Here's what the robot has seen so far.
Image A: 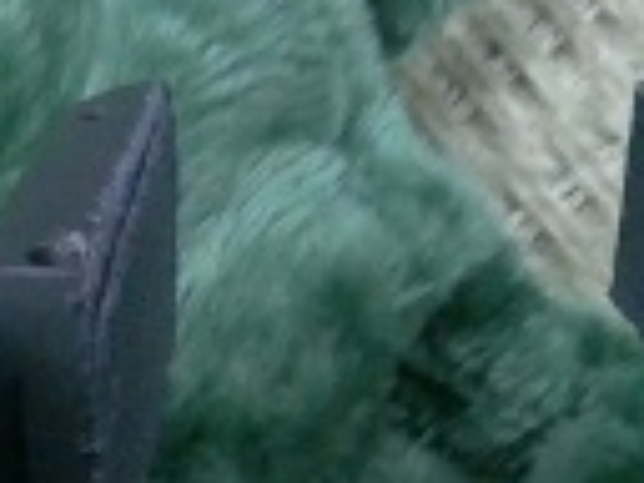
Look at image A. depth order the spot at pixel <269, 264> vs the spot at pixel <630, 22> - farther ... the spot at pixel <630, 22>
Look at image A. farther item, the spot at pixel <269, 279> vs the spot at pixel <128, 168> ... the spot at pixel <269, 279>
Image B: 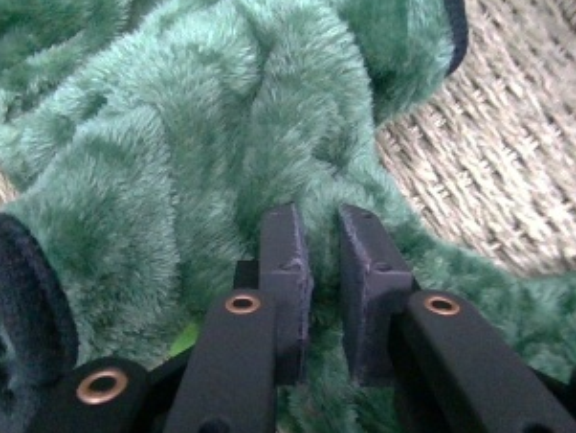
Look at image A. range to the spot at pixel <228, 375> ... 14.8cm
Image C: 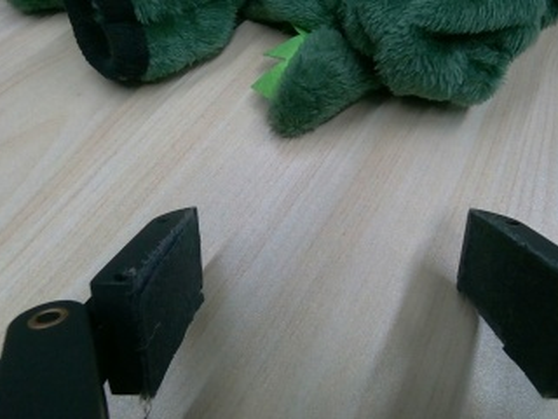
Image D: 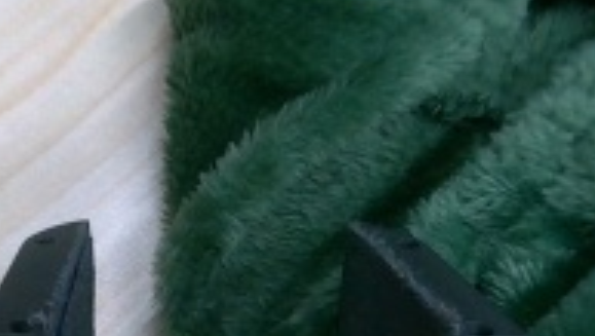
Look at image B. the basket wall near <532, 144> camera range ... 15.5cm
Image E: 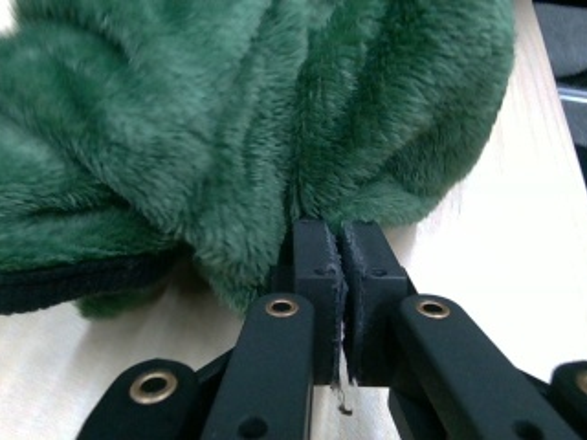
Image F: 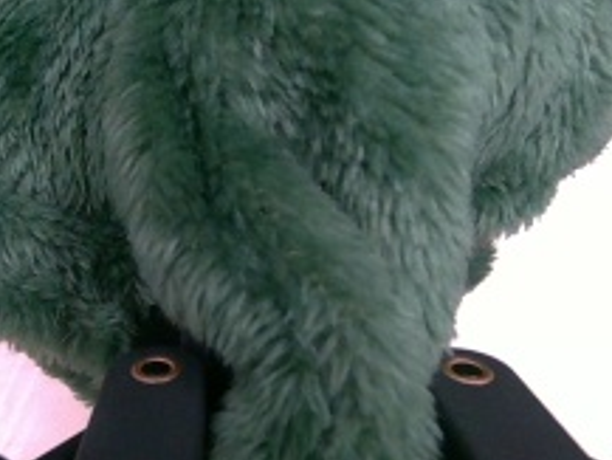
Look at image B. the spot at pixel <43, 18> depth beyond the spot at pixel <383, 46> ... 2.4cm
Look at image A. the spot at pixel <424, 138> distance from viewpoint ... 19.0cm
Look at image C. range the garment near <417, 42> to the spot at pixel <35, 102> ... 13.5cm
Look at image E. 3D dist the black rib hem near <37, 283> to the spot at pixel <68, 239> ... 1.3cm
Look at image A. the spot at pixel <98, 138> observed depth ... 9.0cm
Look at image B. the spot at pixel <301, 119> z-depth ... 10.8cm
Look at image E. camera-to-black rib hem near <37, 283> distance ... 9.4cm
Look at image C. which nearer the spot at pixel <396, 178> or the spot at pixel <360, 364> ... the spot at pixel <360, 364>
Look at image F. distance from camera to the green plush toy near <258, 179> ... 7.5cm
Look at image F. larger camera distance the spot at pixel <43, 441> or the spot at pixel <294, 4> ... the spot at pixel <43, 441>
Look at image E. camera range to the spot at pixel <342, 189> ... 9.6cm
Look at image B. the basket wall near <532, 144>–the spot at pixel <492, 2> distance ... 6.0cm
